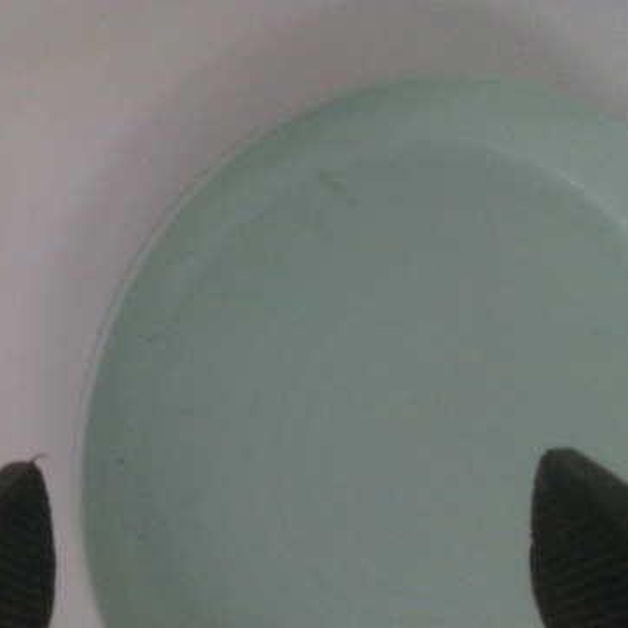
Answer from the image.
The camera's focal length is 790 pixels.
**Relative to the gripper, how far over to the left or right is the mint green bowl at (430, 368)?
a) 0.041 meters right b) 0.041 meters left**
a)

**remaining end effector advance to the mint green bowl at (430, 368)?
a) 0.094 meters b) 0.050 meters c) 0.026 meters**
a)

